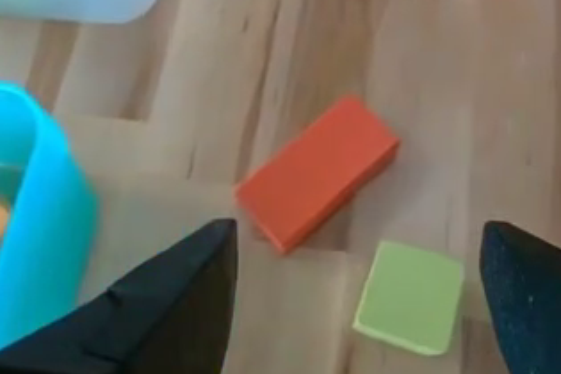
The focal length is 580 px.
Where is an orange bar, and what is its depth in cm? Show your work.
Pixel: (339, 154)
Opposite edges: (258, 224), (378, 120)
Apparent size = sqrt((378 - 258)**2 + (224 - 120)**2) = 159 px
Real size ~ 6.1 cm
Depth = focal length * real size / apparent size = 580 * 6.1 / 159 = 22.3 cm
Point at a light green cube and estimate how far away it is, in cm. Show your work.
Pixel: (414, 285)
Opposite edges: (397, 344), (428, 251)
Apparent size = sqrt((428 - 397)**2 + (344 - 251)**2) = 98 px
Real size ~ 3.1 cm
Depth = focal length * real size / apparent size = 580 * 3.1 / 98 = 18.3 cm
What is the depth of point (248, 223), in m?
0.23
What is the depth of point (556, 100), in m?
0.24
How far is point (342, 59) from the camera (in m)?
0.25
